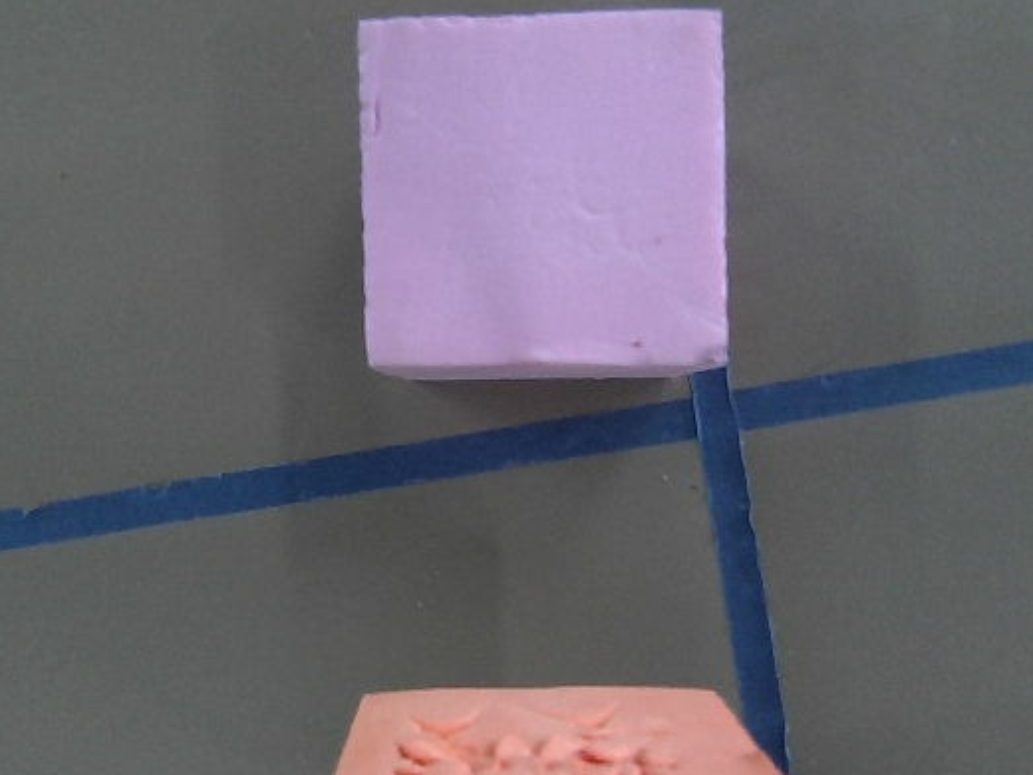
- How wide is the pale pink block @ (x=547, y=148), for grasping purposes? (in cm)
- Around 6.1cm
